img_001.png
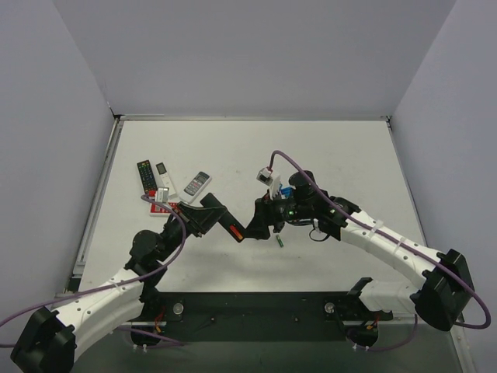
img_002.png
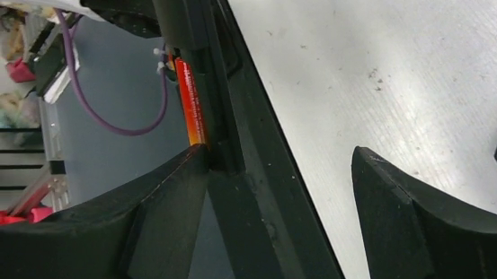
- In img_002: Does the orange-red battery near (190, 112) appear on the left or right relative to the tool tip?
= left
